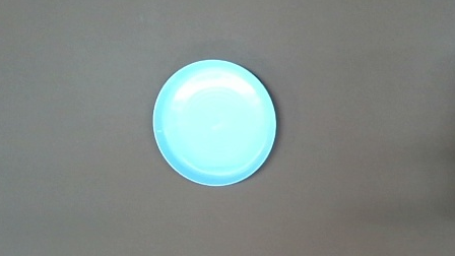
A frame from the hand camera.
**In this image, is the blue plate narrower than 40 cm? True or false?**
true

